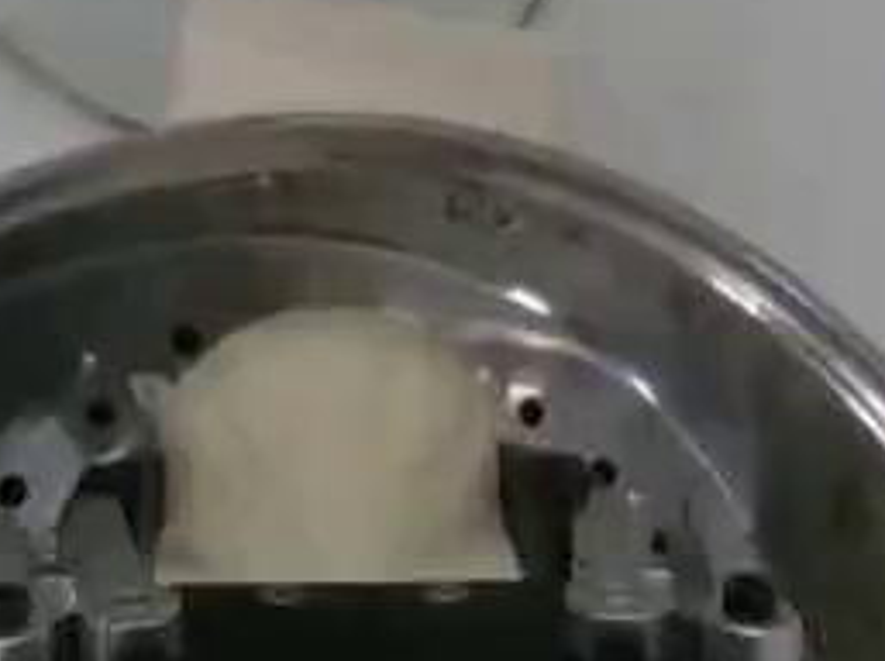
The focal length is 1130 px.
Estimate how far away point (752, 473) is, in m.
0.24
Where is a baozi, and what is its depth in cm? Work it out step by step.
Location: (328, 456)
Endpoints: (163, 445), (497, 445)
Span in pixels = 497 - 163 = 334 px
Physical span ~ 5.9 cm
Distance = focal length * physical span / span in pixels = 1130 * 5.9 / 334 = 20.0 cm
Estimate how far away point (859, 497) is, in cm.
22.4
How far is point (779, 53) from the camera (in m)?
0.49
